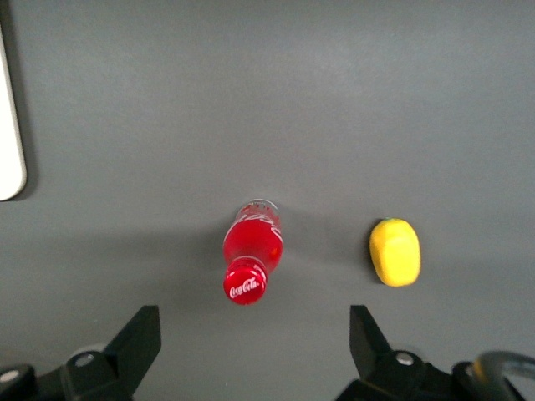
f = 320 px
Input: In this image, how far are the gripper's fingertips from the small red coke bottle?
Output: I estimate 10.5 cm.
